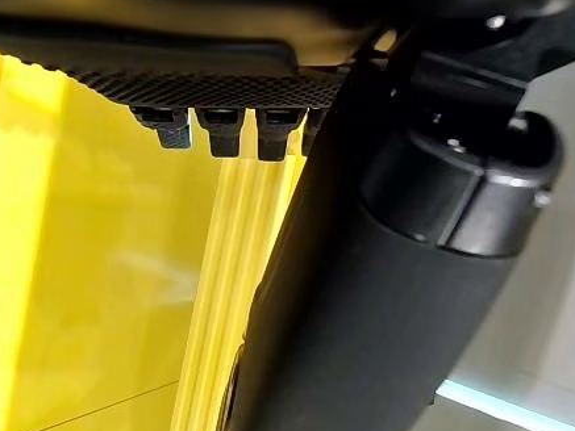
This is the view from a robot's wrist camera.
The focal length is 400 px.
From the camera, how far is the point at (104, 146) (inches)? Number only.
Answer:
20.7
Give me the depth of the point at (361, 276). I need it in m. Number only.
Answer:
0.062
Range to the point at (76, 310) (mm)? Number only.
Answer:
546
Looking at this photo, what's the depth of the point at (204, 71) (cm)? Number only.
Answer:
6.5
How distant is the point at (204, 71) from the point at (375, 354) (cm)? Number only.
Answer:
5.5
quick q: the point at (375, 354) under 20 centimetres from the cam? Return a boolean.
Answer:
True
